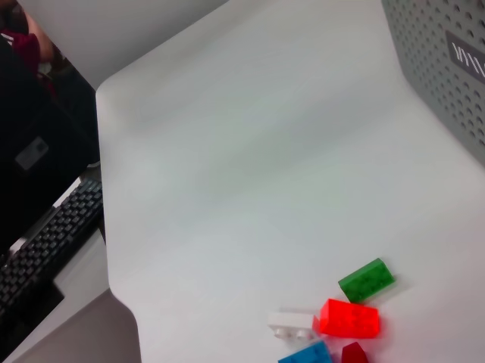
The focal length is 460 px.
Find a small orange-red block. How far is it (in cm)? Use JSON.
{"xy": [342, 319], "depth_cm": 28.1}
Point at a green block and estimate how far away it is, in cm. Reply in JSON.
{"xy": [373, 277], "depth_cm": 29.5}
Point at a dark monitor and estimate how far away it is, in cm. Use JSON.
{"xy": [46, 151], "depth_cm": 72.3}
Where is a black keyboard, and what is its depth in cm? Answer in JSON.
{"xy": [32, 268], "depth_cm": 79.4}
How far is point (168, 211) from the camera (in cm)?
44.1
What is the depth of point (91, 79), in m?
0.735
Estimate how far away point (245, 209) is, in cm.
39.7
